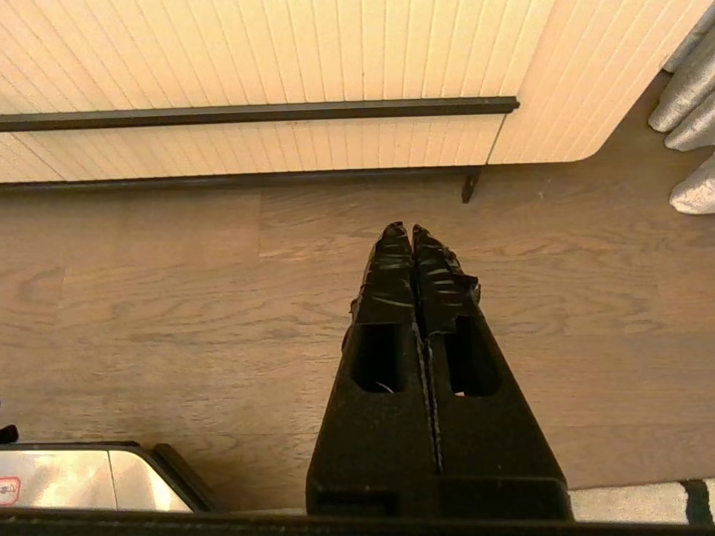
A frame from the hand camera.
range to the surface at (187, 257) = 30.4 inches.
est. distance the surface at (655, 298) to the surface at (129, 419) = 31.1 inches.
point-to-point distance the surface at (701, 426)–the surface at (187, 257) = 31.0 inches.
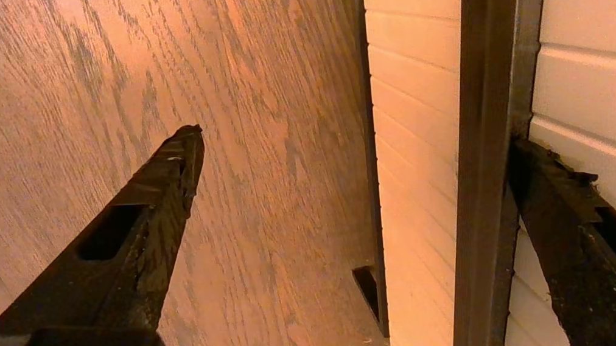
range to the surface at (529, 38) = 4.1 inches.
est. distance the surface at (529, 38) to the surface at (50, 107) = 14.3 inches.
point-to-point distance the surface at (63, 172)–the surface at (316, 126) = 9.3 inches.
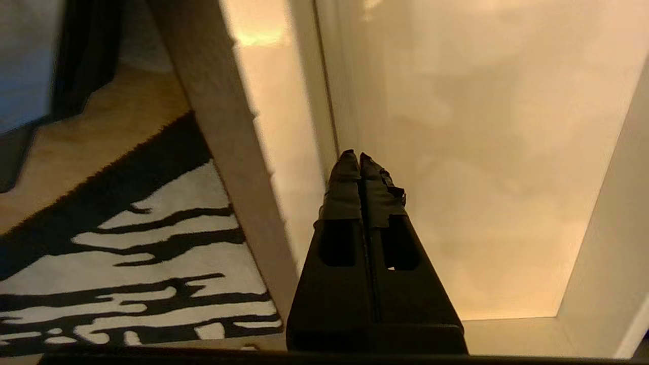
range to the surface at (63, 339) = 29.5 inches.
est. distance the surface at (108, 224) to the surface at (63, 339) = 15.1 inches.
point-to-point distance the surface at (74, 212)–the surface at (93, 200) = 1.9 inches.
